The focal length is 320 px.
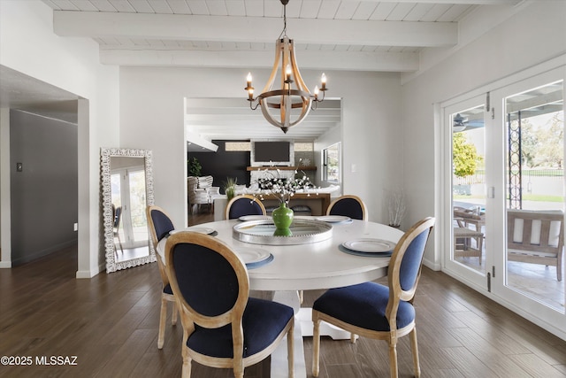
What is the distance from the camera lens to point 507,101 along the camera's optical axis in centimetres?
276

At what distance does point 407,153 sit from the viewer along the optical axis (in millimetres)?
4355

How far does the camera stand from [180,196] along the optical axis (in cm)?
430

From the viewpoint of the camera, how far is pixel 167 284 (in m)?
2.07

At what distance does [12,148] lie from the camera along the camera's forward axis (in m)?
4.09

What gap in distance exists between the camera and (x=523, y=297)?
2.55 metres

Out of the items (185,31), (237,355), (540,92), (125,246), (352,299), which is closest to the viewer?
(237,355)

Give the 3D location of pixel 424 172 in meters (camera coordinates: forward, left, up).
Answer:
(3.94, -1.77, 0.21)

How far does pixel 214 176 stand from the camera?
12.6 m

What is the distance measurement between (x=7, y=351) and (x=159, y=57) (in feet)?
10.5

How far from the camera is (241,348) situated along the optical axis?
4.21ft

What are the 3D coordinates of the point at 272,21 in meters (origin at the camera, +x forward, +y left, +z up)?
(3.08, 0.10, 1.63)

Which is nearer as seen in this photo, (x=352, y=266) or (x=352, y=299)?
(x=352, y=266)

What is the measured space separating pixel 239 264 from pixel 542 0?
2845mm

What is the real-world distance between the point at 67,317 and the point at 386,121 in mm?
4215

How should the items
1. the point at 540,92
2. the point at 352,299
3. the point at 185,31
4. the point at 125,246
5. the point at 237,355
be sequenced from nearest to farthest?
1. the point at 237,355
2. the point at 352,299
3. the point at 540,92
4. the point at 185,31
5. the point at 125,246

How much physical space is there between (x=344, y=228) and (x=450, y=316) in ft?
3.93

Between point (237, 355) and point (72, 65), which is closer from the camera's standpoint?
point (237, 355)

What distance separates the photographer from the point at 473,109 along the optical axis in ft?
10.5

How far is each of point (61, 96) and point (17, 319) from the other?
89.1 inches

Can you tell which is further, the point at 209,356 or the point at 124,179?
the point at 124,179

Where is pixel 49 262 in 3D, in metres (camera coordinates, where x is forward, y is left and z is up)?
(4.23, 3.13, -0.98)

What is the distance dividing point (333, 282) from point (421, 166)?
3.16 meters
